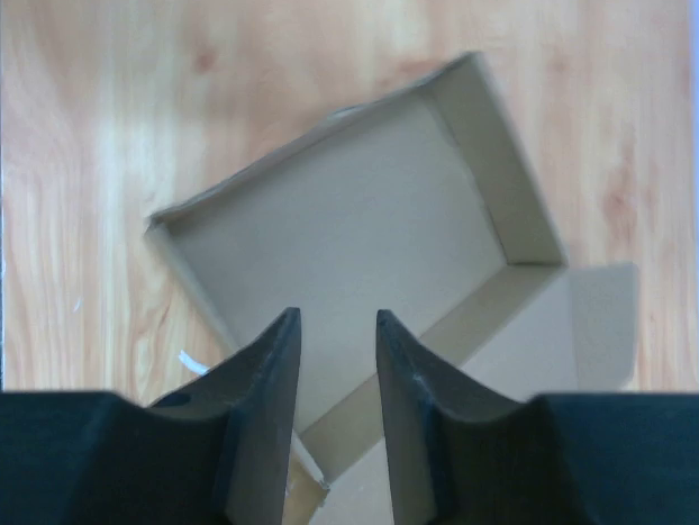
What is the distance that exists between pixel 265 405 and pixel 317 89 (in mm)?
293

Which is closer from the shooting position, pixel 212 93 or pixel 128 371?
pixel 128 371

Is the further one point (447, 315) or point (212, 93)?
point (447, 315)

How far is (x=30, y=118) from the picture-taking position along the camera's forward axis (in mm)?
253

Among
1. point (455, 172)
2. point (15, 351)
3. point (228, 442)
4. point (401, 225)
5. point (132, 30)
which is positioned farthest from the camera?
point (455, 172)

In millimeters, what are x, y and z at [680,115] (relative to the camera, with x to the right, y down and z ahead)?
(389, -173, 515)

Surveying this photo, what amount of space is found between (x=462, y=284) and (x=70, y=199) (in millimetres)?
301

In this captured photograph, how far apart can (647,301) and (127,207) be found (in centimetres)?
52.7

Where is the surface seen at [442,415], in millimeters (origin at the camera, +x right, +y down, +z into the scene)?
(13, 22, 63)

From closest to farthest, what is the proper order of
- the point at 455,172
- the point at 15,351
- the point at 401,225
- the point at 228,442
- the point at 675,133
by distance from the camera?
the point at 228,442
the point at 15,351
the point at 401,225
the point at 455,172
the point at 675,133

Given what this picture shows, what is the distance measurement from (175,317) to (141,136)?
4.71 inches

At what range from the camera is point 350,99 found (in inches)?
13.37

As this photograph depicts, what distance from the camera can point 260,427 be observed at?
0.08 m

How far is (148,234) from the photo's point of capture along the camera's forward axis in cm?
27.2

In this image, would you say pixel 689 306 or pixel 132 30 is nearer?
pixel 132 30

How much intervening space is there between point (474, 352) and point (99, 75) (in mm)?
310

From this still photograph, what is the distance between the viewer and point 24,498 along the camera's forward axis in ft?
0.10

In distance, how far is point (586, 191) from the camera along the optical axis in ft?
1.47

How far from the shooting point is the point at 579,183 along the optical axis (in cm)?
44.5

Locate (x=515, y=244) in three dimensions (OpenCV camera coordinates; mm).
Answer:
(148, -16, 392)

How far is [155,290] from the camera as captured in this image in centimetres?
28.2

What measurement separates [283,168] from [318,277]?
8.4 cm

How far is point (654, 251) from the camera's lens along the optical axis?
494 mm
